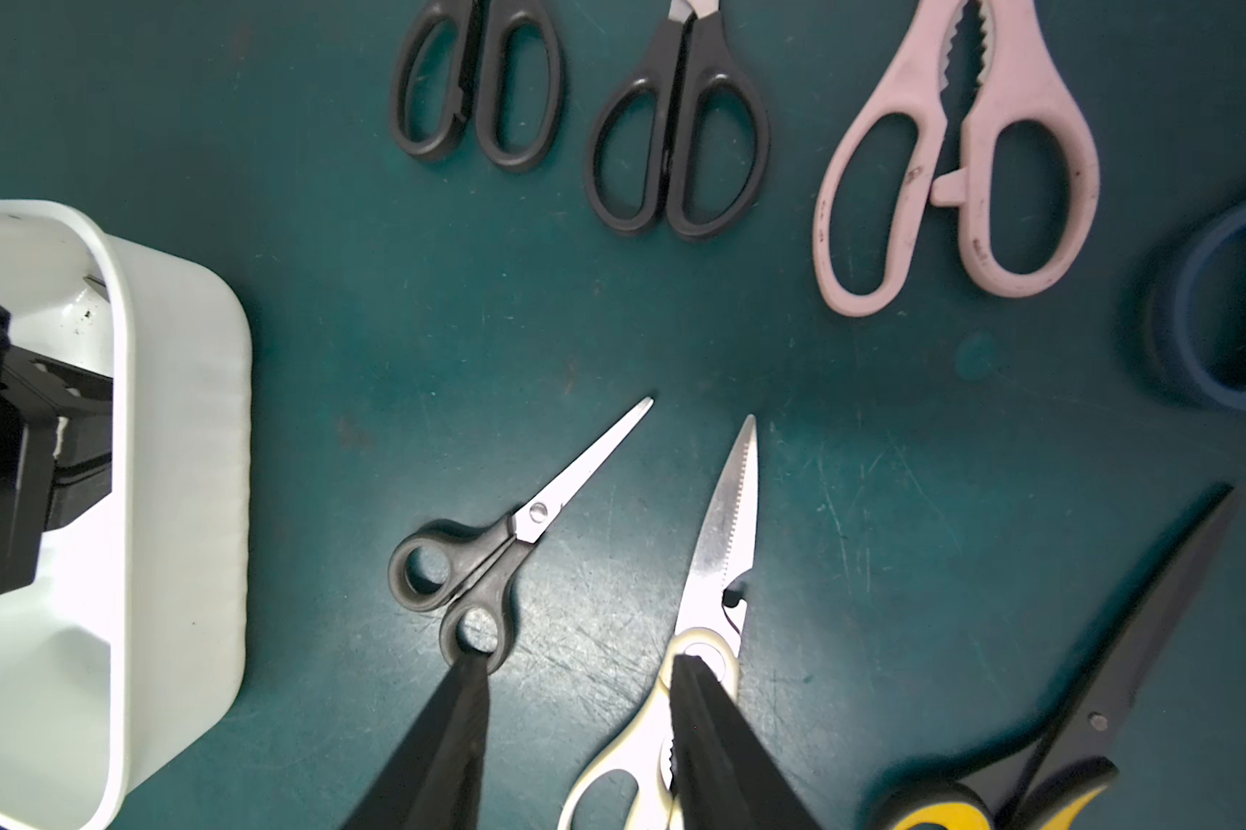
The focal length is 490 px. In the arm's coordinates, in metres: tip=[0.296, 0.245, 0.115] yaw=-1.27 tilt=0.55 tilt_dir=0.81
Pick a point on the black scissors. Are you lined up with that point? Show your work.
Black scissors: pixel (679, 83)
Going straight down, the gripper lands at: (643, 558)
Error right in the image ≈ 0.014 m
Error up in the image ≈ 0.169 m
Image right, in the arm's axes = (cos(yaw), sin(yaw)) = (cos(-1.27), sin(-1.27)) = (0.296, -0.955)
Image up, in the arm's axes = (-sin(yaw), cos(yaw)) = (0.955, 0.296)
Move = error right × image right + error up × image up = 0.014 × (0.296, -0.955) + 0.169 × (0.955, 0.296) = (0.166, 0.037) m
Target = tip + move = (0.296, 0.245) + (0.166, 0.037) = (0.462, 0.282) m
Distance to move = √(0.166² + 0.037²) = 0.170 m
Lined up (within 0.02 m)? 0.170 ≥ 0.02, so no
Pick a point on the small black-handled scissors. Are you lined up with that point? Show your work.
Small black-handled scissors: pixel (486, 560)
Going straight down, the gripper lands at: (643, 558)
Error right in the image ≈ -0.067 m
Error up in the image ≈ -0.006 m
Image right, in the arm's axes = (cos(yaw), sin(yaw)) = (cos(-1.27), sin(-1.27)) = (0.296, -0.955)
Image up, in the arm's axes = (-sin(yaw), cos(yaw)) = (0.955, 0.296)
Move = error right × image right + error up × image up = -0.067 × (0.296, -0.955) + (-0.006) × (0.955, 0.296) = (-0.026, 0.062) m
Target = tip + move = (0.296, 0.245) + (-0.026, 0.062) = (0.270, 0.307) m
Distance to move = √((-0.026)² + 0.062²) = 0.067 m
Lined up (within 0.02 m)? 0.067 ≥ 0.02, so no
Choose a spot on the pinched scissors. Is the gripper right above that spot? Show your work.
Pinched scissors: pixel (1022, 92)
Going straight down, the gripper lands at: (643, 558)
Error right in the image ≈ 0.118 m
Error up in the image ≈ 0.147 m
Image right, in the arm's axes = (cos(yaw), sin(yaw)) = (cos(-1.27), sin(-1.27)) = (0.296, -0.955)
Image up, in the arm's axes = (-sin(yaw), cos(yaw)) = (0.955, 0.296)
Move = error right × image right + error up × image up = 0.118 × (0.296, -0.955) + 0.147 × (0.955, 0.296) = (0.175, -0.069) m
Target = tip + move = (0.296, 0.245) + (0.175, -0.069) = (0.471, 0.176) m
Distance to move = √(0.175² + (-0.069)²) = 0.188 m
Lined up (within 0.02 m)? 0.188 ≥ 0.02, so no
